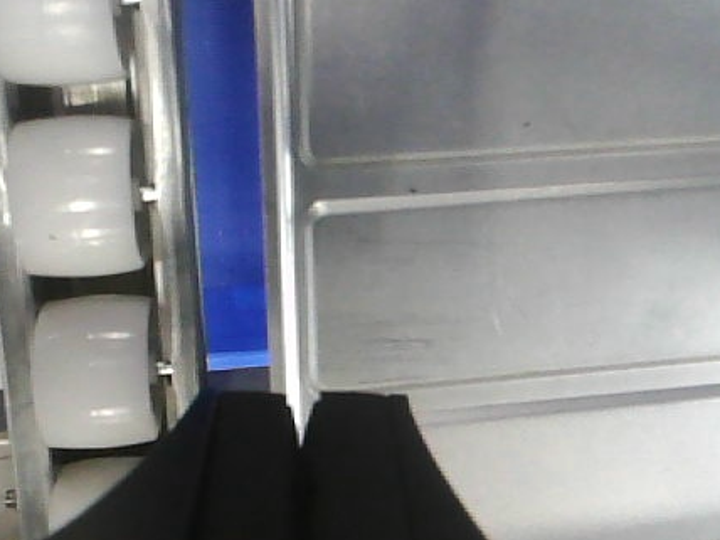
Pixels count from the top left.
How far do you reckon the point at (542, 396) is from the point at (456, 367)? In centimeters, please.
Approximately 2.0 cm.

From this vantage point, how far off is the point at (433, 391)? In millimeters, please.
About 170 mm from the camera.

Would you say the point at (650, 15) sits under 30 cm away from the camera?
Yes

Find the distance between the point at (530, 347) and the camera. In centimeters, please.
Depth: 17.3 cm.

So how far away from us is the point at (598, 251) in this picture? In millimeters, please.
I'd estimate 171 mm.

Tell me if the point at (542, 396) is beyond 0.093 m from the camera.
Yes

